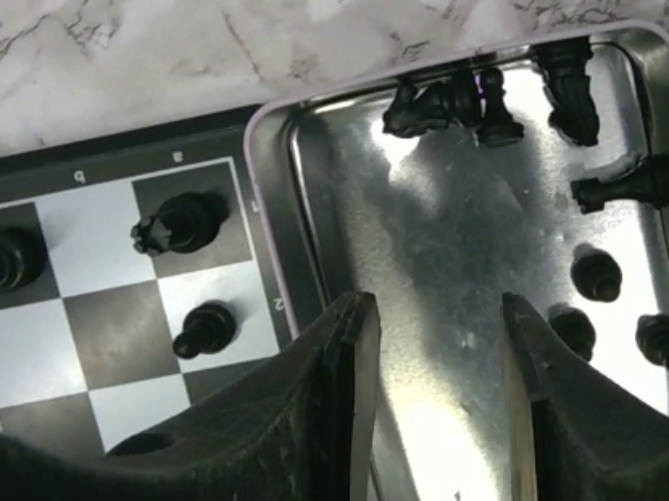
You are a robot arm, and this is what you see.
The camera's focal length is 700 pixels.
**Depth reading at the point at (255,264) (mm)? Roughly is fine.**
228

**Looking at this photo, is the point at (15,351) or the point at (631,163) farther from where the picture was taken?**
point at (15,351)

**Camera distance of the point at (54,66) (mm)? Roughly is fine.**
246

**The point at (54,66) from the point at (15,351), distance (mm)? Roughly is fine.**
94

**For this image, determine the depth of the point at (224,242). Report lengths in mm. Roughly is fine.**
228

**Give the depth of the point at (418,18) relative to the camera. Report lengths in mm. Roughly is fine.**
221

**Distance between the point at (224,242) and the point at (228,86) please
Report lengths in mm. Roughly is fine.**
52

